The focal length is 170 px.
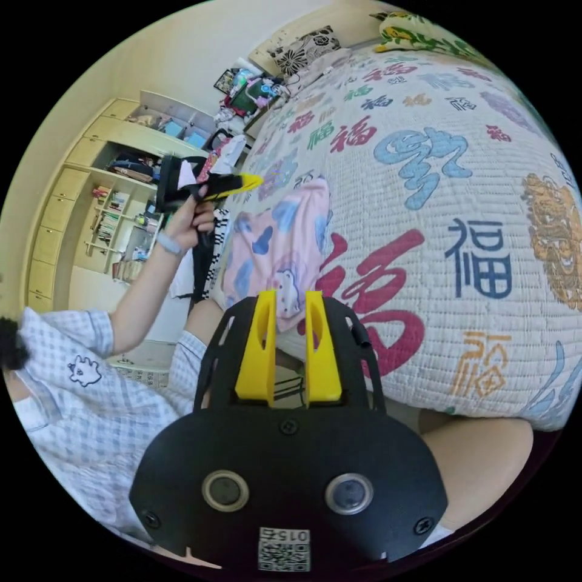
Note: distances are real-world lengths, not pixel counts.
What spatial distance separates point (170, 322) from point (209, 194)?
3053 millimetres

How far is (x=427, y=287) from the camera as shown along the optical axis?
6.07 inches

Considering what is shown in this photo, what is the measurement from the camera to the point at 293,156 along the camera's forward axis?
43.7 centimetres

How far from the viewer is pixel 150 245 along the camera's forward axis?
189.1cm

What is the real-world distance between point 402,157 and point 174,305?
3.239 m

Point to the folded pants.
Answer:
(276, 251)

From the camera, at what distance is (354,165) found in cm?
25.6

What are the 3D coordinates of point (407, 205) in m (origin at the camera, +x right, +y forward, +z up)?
(0.159, 0.182, 0.120)

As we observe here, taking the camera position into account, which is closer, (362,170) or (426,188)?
(426,188)

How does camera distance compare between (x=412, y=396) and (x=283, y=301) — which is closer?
(x=412, y=396)

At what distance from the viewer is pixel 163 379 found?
1.534 m

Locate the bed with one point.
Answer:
(461,182)

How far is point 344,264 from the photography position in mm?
246

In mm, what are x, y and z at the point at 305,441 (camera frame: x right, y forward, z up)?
(5, 40, -44)

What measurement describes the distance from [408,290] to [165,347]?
10.575ft

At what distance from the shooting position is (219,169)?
1176 mm

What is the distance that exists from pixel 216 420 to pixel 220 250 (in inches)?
28.94

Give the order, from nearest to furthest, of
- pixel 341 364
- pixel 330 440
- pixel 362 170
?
pixel 330 440
pixel 341 364
pixel 362 170

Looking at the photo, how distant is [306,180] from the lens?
0.354 metres
